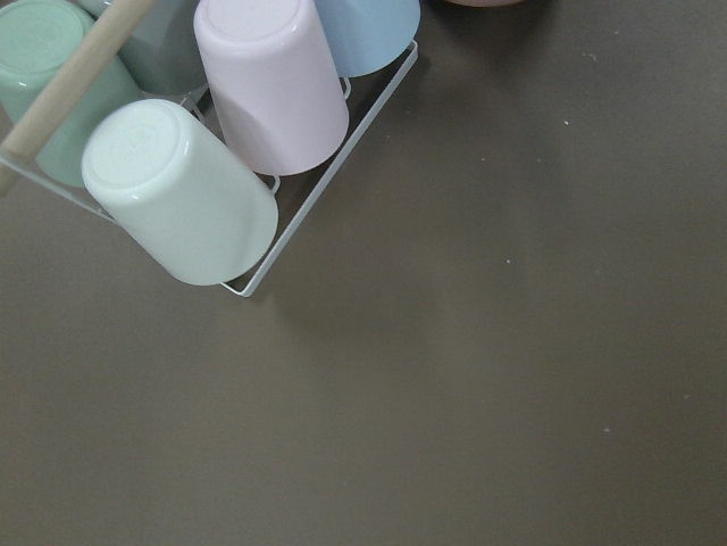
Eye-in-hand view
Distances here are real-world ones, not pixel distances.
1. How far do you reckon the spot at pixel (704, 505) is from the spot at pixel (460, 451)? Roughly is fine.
approx. 15 cm
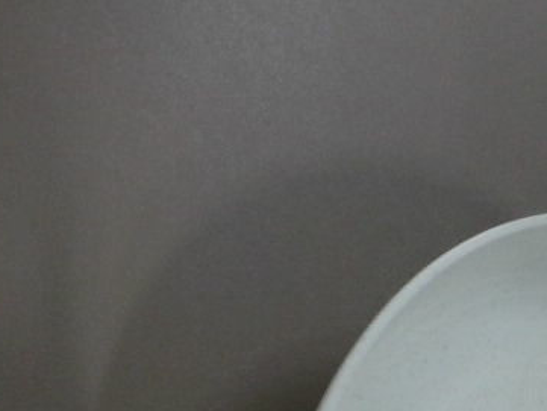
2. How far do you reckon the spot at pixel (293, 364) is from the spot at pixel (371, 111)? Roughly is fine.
approx. 9 cm
